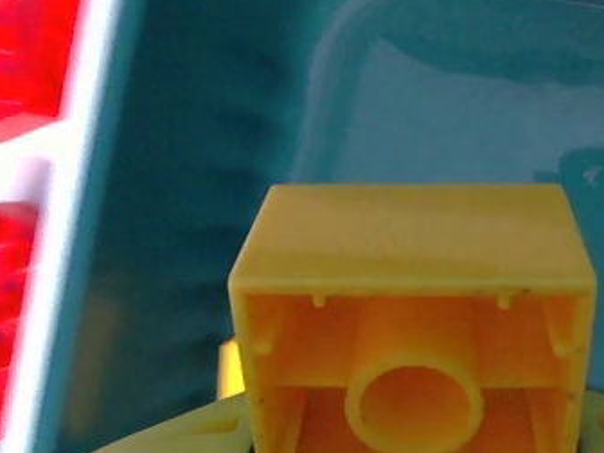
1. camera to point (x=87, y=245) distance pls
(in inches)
~5.9 inches
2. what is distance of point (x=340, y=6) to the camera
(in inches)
~7.5 inches
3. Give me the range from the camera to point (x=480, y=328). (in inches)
~2.9 inches
